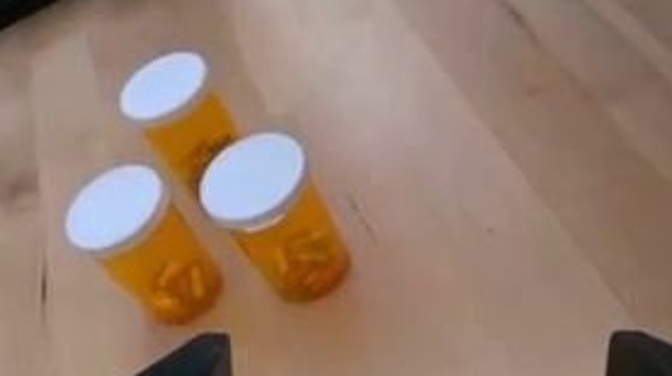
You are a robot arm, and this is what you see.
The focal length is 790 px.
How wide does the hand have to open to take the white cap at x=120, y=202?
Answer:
I'd put it at 0.045 m.
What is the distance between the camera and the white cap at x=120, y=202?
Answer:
Its depth is about 0.337 m.
